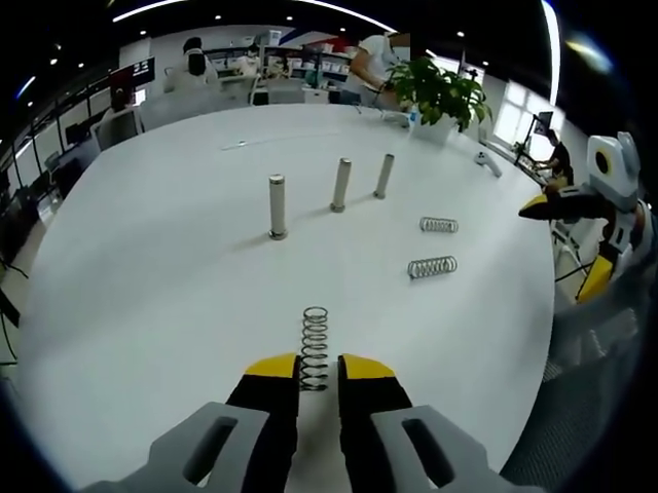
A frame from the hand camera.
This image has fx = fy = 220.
**I'm curious how wide the held spring at (316, 348) is. Use centimeters. Reply in plain English.**
To fit around the held spring at (316, 348), the fingers should spread 1.6 cm.

**How much distance separates the camera from the potted plant at (442, 92)? Use centimeters. Reply in plain English.**
The potted plant at (442, 92) lies at roughly 48.0 cm from the camera.

**So how far away from us is the held spring at (316, 348) in this picture? Use centimeters. Reply in plain English.**
The estimated depth of the held spring at (316, 348) from the camera is 12.9 cm.

